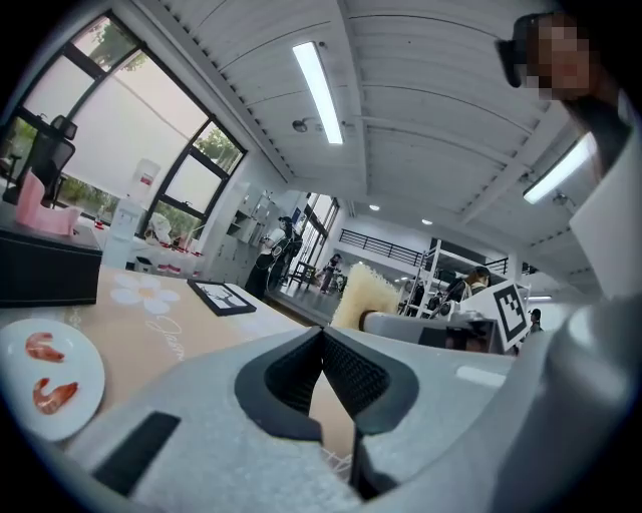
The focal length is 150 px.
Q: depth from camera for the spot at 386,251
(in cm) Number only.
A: 354.8
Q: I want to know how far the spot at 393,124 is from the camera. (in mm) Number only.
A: 1427
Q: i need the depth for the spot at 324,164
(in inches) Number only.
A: 109.2
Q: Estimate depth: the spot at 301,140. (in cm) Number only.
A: 229.4
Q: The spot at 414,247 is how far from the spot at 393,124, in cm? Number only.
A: 278.1
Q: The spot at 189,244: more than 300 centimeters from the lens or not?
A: No
